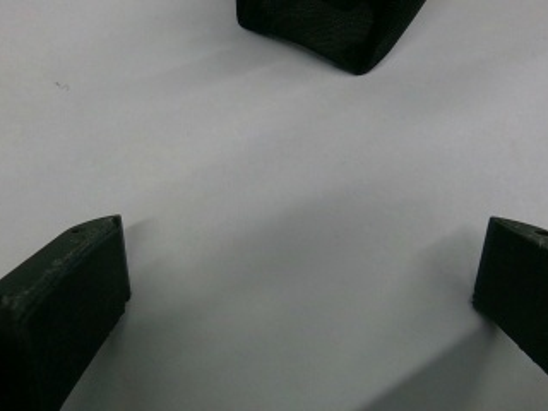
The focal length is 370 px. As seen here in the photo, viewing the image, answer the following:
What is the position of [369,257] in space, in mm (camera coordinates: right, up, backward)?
(28, -15, -109)

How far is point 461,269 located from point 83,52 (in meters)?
0.16

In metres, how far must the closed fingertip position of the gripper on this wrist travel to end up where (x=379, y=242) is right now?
0.02

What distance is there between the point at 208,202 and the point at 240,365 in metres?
0.05

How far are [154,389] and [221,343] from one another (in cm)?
2.0

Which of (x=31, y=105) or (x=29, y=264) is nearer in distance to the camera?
(x=29, y=264)

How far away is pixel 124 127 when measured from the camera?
13.0cm

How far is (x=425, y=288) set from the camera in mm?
105

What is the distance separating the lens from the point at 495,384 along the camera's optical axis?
9.0 cm

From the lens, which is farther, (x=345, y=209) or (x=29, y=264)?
(x=345, y=209)

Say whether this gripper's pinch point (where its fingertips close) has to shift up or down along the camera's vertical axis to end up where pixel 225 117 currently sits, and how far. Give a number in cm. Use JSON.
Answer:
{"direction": "up", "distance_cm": 3.9}

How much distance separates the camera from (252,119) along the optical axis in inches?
5.14

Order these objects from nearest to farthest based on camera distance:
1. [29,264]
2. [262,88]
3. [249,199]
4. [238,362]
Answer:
1. [29,264]
2. [238,362]
3. [249,199]
4. [262,88]

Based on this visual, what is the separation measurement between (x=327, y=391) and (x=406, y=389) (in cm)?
2.0

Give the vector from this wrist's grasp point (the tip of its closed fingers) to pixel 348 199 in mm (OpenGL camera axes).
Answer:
(15, 9, -3)

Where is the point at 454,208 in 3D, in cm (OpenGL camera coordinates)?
(5.6, -0.1, -11.5)

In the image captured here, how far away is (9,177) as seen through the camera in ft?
0.40

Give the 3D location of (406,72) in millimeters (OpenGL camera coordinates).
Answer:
(50, 50, -140)

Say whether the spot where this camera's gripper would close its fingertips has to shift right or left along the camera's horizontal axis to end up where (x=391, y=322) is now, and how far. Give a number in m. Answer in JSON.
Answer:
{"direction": "right", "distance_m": 0.024}

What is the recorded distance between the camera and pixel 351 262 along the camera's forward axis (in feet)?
0.35

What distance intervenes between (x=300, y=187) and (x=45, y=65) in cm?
11.2

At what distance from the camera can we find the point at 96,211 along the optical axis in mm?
116

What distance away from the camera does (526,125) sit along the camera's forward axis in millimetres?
128

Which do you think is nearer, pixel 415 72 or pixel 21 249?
pixel 21 249

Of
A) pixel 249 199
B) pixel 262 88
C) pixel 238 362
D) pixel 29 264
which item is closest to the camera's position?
pixel 29 264

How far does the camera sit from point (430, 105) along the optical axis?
0.13m
